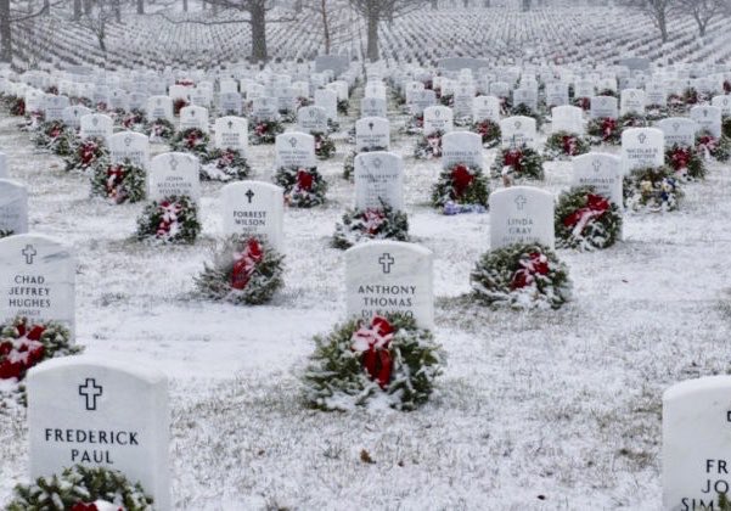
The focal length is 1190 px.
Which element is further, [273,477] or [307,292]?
[307,292]

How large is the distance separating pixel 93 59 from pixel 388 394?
162 feet

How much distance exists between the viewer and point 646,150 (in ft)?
55.4

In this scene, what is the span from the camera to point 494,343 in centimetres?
1005

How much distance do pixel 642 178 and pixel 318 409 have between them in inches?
372

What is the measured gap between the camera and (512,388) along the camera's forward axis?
8.74m

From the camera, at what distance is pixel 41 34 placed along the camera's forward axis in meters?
63.5

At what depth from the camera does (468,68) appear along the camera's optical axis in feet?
133

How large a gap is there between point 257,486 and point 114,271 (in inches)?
261

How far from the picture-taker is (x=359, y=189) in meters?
14.2

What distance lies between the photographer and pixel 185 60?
2168 inches

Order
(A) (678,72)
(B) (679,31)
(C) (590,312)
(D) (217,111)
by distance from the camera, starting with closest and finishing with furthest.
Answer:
(C) (590,312) < (D) (217,111) < (A) (678,72) < (B) (679,31)

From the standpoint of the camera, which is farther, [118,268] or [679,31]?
[679,31]

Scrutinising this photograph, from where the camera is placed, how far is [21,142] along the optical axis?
2608cm

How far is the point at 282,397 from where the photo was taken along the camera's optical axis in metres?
8.59

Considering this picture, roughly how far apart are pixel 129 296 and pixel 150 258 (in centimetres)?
179

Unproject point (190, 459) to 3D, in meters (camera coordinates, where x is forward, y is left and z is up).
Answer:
(7.29, 1.07, -1.25)

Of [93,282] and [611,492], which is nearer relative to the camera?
[611,492]

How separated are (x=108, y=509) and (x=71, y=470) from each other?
374 mm

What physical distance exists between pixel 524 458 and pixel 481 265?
4338 mm

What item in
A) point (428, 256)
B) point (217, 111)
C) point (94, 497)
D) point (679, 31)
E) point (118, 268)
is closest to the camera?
point (94, 497)

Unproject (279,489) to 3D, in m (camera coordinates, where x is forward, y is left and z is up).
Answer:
(6.81, 0.49, -1.34)

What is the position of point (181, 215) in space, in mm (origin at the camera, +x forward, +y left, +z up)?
(14297, 2205, 475)
